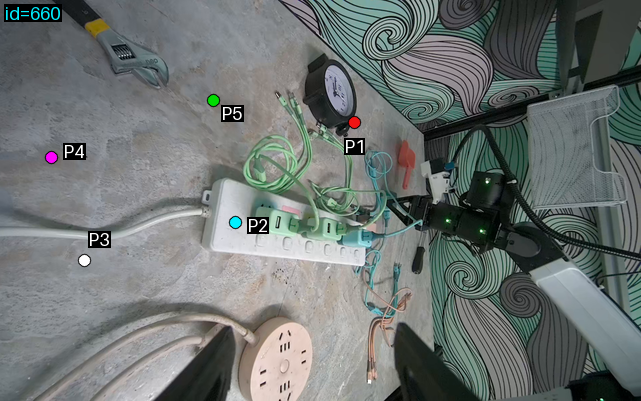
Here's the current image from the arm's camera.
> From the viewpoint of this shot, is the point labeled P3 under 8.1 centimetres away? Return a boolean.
False
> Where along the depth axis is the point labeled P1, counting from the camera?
Around 51.2 centimetres
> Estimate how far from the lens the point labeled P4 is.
Around 18.4 centimetres
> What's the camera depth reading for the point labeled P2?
Around 25.9 centimetres
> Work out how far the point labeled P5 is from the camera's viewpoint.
Around 28.4 centimetres
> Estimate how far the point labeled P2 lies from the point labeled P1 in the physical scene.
Around 36.7 centimetres
